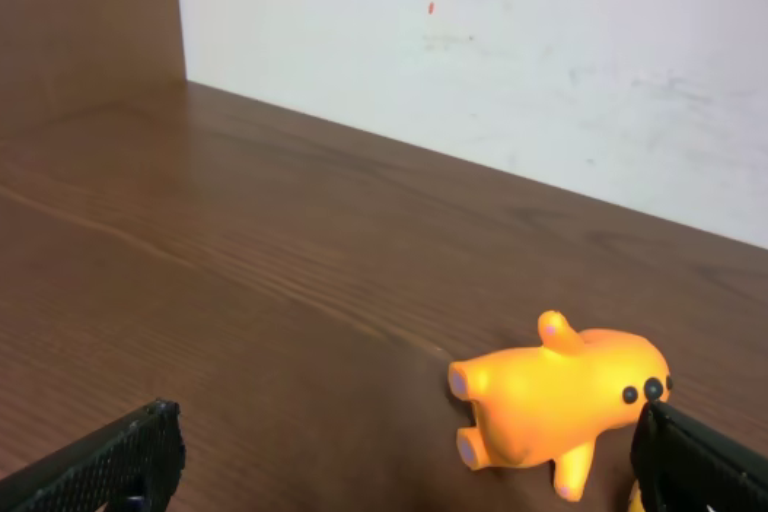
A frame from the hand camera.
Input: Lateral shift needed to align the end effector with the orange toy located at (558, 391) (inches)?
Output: 3.2 inches to the right
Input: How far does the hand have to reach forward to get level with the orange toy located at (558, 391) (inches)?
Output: 4.7 inches
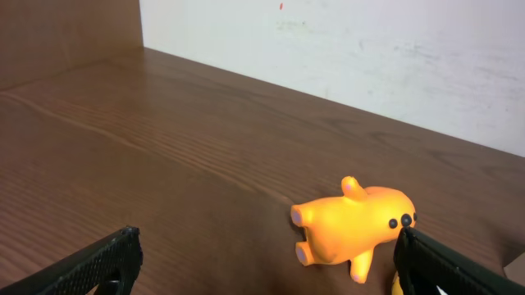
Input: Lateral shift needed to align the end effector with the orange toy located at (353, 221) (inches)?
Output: 3.2 inches to the right
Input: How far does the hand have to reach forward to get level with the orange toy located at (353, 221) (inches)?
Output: 4.7 inches
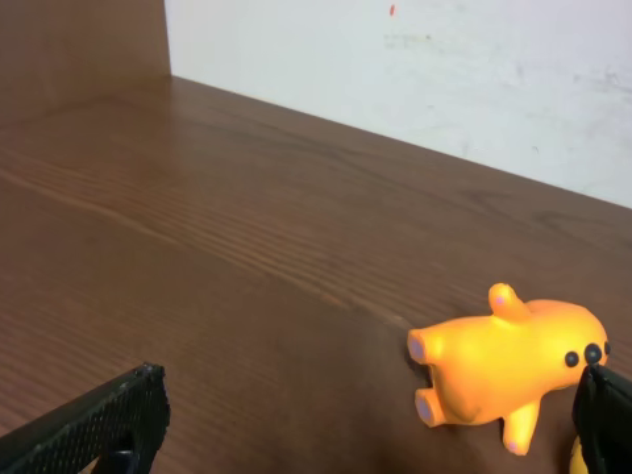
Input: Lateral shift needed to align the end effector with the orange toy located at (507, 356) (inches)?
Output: 3.2 inches to the right
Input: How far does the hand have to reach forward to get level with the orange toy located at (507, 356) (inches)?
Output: 4.7 inches
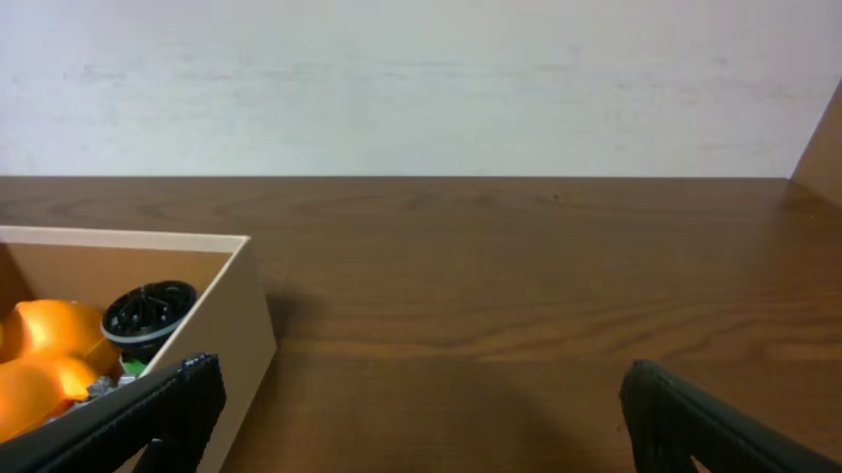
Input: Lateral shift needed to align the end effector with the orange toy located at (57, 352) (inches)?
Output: 8.3 inches to the left
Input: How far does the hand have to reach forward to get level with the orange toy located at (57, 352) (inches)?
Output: 4.8 inches
